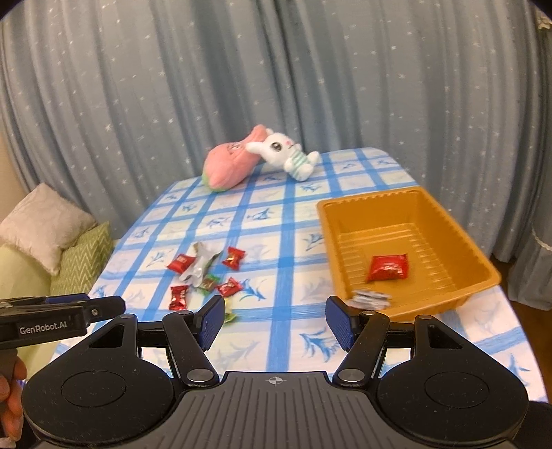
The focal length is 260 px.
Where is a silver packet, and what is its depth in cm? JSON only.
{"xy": [371, 297], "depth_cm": 25.9}
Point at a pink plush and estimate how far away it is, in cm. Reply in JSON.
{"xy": [229, 165], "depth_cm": 68.1}
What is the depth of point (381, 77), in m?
0.723
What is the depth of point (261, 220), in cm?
56.9
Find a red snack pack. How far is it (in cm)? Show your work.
Position in the image: (387, 267)
Edges: (386, 255), (388, 280)
Span in the image = √((388 − 386)² + (280 − 255)²) = 25 px
Physical span ≈ 3.5 cm
Distance from the camera = focal length × physical span / span in the image = 260 × 3.5 / 25 = 36.4 cm
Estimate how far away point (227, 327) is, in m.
0.354
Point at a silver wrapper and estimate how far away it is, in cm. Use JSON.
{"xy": [202, 264], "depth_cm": 45.6}
